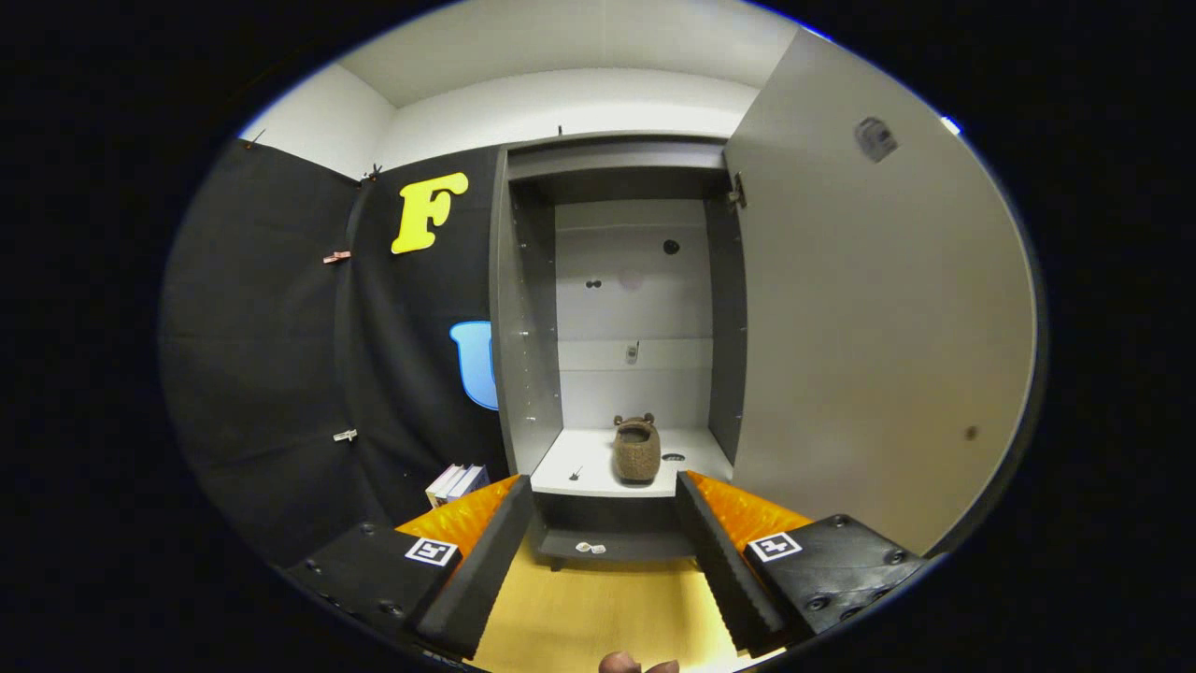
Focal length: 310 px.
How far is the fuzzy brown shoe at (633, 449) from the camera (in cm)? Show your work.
Physical span: about 7.6 cm
Edge pixels: (613, 449), (661, 449)
Span in the image = 661 - 613 = 48 px
Distance = focal length * physical span / span in the image = 310 * 7.6 / 48 = 49.1 cm
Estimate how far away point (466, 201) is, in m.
0.746
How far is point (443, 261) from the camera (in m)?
0.767
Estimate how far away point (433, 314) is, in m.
0.784
